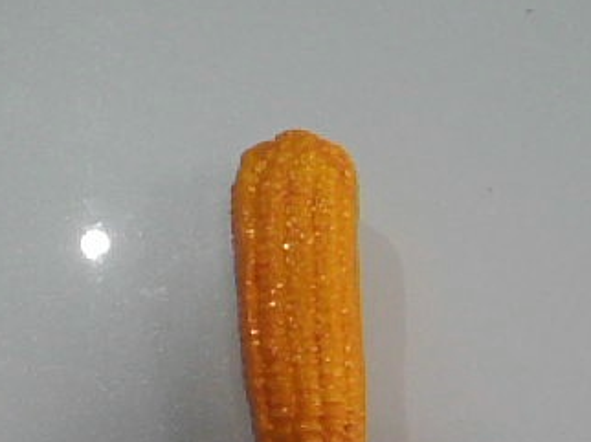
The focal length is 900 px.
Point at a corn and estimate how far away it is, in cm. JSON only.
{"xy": [294, 193], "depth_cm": 30.7}
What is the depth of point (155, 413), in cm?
33.0
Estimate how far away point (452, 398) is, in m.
0.319
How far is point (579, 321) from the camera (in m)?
0.324
